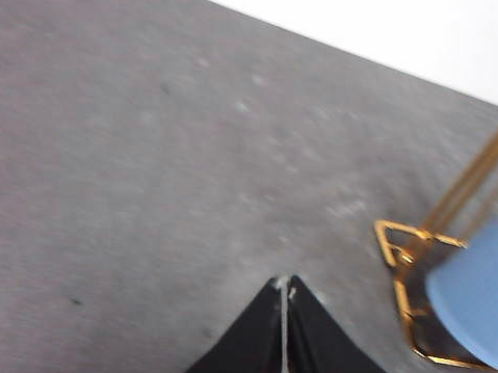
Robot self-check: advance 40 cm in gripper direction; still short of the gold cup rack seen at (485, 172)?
no

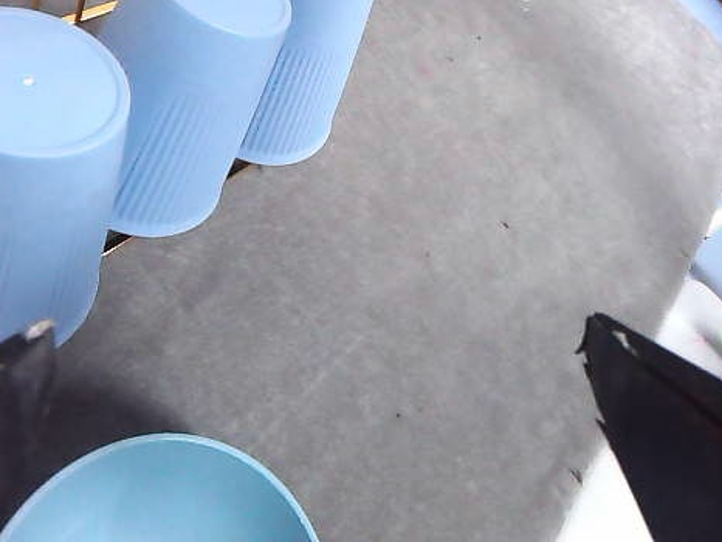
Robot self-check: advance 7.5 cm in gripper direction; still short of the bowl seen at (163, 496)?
yes

